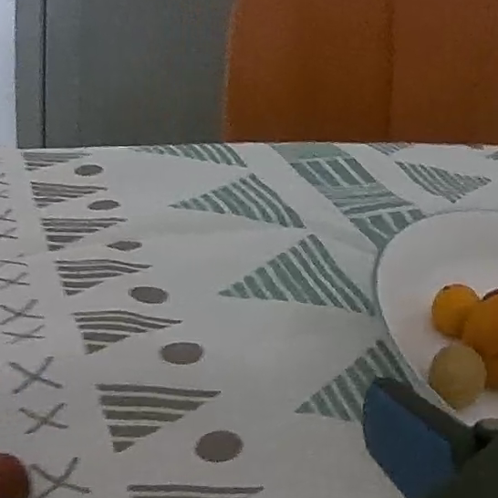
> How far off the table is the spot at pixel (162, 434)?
0 millimeters
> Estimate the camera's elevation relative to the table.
204 millimeters
